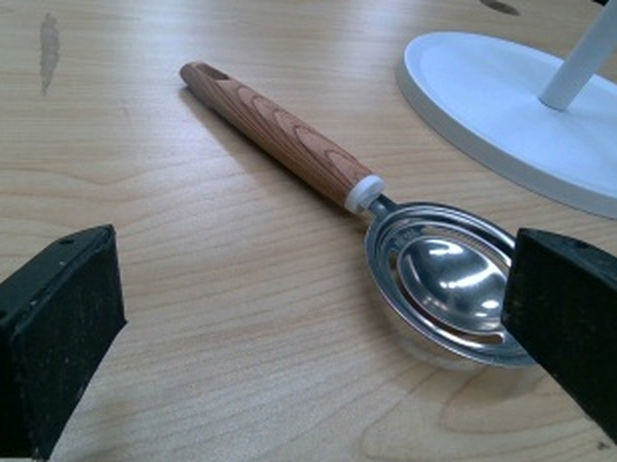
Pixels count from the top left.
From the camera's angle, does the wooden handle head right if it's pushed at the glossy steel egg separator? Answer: yes
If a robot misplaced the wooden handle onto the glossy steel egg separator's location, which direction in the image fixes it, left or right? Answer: left
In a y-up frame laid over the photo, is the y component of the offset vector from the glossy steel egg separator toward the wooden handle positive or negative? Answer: positive
